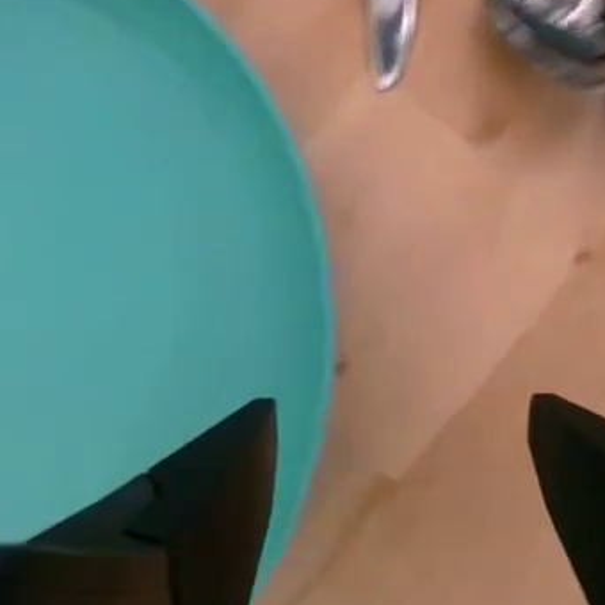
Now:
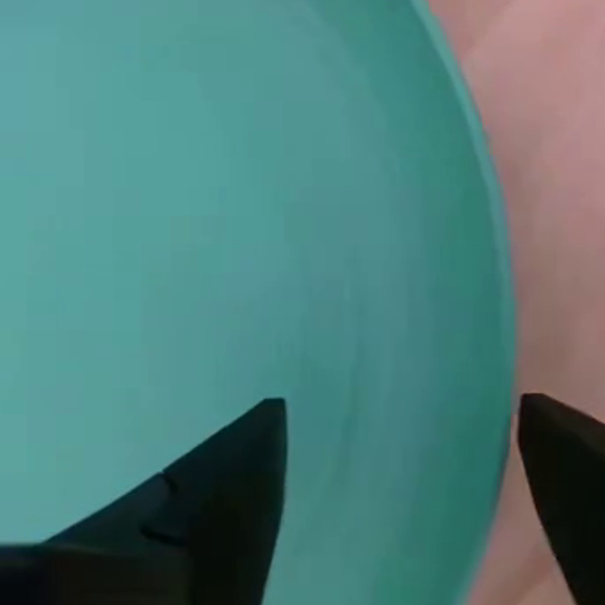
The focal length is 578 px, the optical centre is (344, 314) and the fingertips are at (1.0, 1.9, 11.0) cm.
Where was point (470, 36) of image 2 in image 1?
[309, 128]
